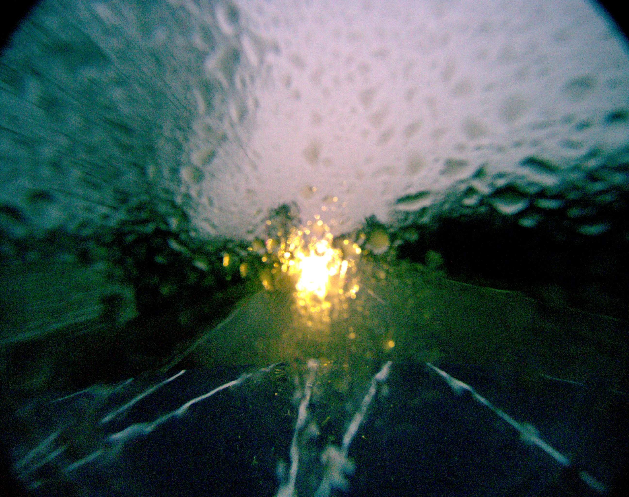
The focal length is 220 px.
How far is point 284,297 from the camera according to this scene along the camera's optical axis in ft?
25.5

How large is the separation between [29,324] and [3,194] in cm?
1185

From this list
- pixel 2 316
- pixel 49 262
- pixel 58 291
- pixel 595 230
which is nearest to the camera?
pixel 595 230

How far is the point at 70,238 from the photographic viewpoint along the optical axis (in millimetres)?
5916

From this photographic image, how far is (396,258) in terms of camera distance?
28.5 metres

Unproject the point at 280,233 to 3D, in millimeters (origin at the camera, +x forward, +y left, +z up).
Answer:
(37887, 6029, 2965)

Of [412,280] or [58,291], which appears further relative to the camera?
[58,291]

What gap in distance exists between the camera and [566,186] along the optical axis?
11.1m

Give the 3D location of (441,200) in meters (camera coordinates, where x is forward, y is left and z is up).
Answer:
(19.82, -11.26, 4.55)

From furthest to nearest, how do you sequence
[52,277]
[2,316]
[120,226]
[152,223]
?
[52,277] → [2,316] → [152,223] → [120,226]

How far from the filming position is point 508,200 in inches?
466

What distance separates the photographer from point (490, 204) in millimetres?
13178

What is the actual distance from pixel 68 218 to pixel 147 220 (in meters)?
2.02

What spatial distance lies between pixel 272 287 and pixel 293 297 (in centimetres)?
257

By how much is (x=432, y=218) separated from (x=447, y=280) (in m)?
12.2

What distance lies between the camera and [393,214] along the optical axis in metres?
41.3

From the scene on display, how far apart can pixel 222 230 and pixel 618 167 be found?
1791 cm

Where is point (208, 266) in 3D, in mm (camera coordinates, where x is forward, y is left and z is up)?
(9785, 4760, -692)

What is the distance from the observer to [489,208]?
15.3m

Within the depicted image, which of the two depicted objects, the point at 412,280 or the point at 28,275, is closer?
the point at 412,280

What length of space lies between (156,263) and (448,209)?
22.4 meters

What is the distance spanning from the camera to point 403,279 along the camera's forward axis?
11.1 meters

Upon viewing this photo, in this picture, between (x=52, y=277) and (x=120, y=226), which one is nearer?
(x=120, y=226)
